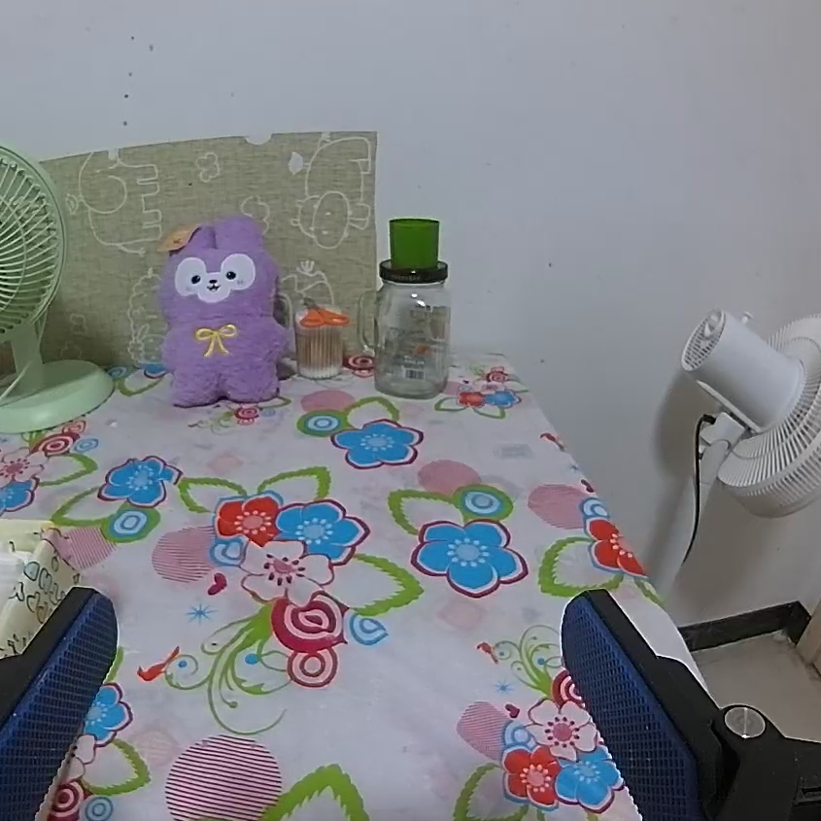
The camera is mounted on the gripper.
Prompt: the purple plush toy how wide
Give it in mm. Return JSON.
Response: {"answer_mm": 126}

Prompt: distance from the white floor fan located at (x=775, y=398) to the purple plush toy located at (x=222, y=316) (mm)? Return JSON.
Response: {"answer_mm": 679}

Prompt: At what distance from the camera does the purple plush toy appear (mm)? Return JSON.
Response: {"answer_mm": 626}

Prompt: Which of these two is further from the camera: the pale yellow fabric box, the white floor fan? Return JSON.
Response: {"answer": "white floor fan"}

